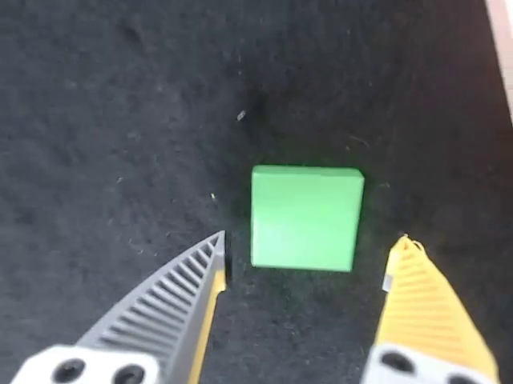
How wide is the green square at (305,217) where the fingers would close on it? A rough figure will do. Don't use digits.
Four centimetres
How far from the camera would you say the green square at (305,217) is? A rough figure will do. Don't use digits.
Twelve centimetres
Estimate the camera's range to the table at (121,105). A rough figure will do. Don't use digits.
Twelve centimetres
